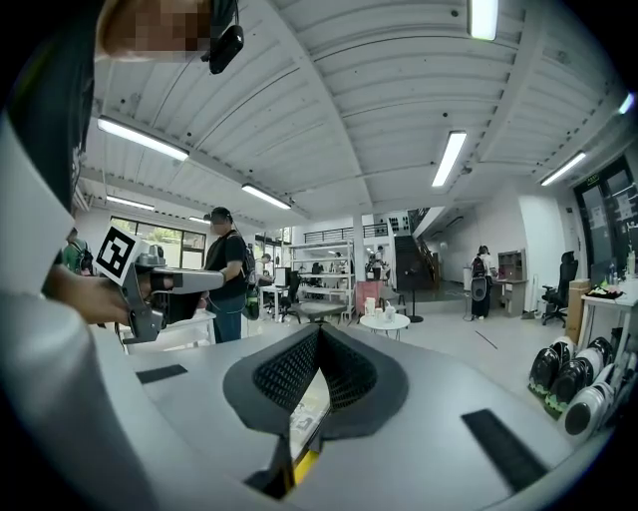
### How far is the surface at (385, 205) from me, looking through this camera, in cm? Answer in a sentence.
The distance from the camera to the surface at (385, 205) is 368.4 centimeters.

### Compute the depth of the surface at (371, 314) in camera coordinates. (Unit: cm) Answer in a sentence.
The distance from the camera to the surface at (371, 314) is 146.9 centimeters.

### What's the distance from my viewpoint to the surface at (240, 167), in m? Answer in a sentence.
The camera sees the surface at (240, 167) at a depth of 2.249 meters.

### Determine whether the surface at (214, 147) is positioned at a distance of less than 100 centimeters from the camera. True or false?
false

